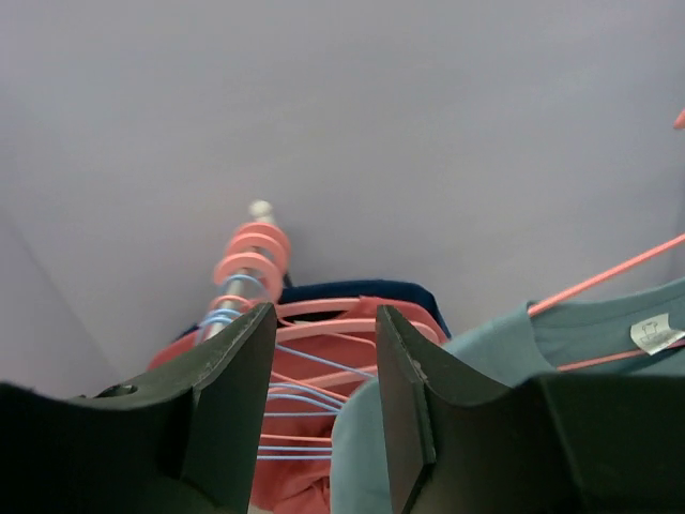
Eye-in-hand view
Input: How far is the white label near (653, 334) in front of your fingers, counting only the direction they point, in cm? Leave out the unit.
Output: 6.4
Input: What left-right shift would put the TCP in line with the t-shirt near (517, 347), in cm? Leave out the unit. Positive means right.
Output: 13.1
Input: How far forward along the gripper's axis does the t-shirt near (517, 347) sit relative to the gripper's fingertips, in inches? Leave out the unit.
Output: 2.3
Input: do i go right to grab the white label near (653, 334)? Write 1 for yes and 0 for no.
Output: 1
